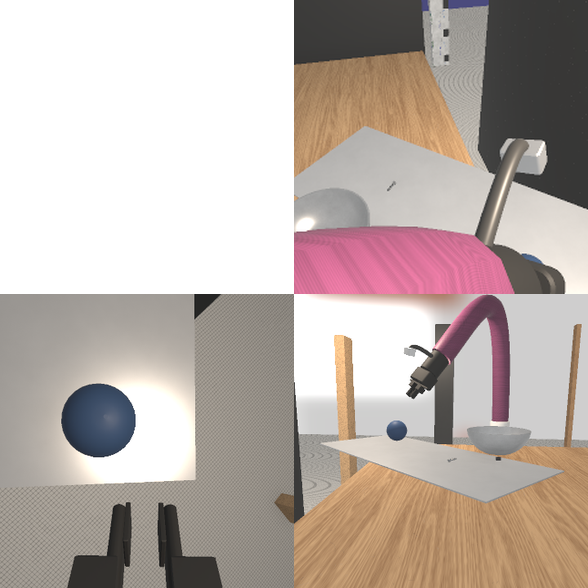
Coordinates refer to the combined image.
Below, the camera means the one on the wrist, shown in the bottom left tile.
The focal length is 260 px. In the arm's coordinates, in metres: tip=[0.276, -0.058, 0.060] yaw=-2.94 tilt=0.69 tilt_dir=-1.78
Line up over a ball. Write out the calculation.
Ball: pixel (98, 420)
Spot straight below the gripper: (101, 481)
Offset right in the picture ≈ -0.013 m
Offset up in the picture ≈ 0.056 m
Picture right, in the arm's axes = (cos(yaw), sin(yaw)) = (cos(-2.94), sin(-2.94)) = (-0.980, -0.200)
Picture up, in the arm's axes = (-sin(yaw), cos(yaw)) = (0.200, -0.980)
Move = offset right × picture right + offset up × picture up = -0.013 × (-0.980, -0.200) + 0.056 × (0.200, -0.980) = (0.024, -0.052) m
Goal = tip + move = (0.276, -0.058) + (0.024, -0.052) = (0.300, -0.110) m
Length of the move = √(0.024² + (-0.052)²) = 0.057 m
Already lined up (within 0.02 m)? 0.057 ≥ 0.02, so no
